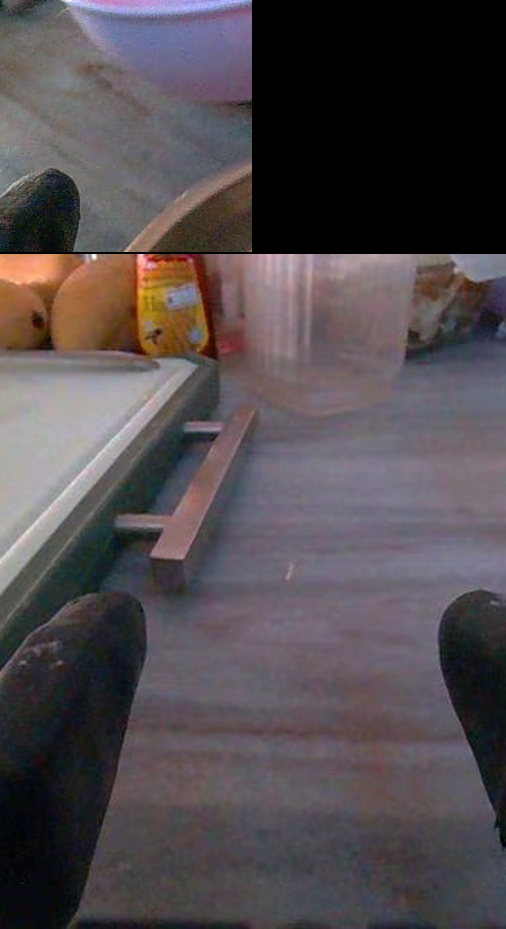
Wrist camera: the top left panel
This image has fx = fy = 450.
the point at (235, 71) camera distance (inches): 5.1
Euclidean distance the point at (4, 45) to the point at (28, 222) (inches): 9.1
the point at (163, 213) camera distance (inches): 4.7
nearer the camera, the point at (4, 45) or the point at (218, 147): point at (218, 147)
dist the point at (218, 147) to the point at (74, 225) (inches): 3.1
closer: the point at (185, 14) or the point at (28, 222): point at (28, 222)
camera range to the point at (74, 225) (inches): 3.8
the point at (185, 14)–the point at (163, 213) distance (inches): 2.0
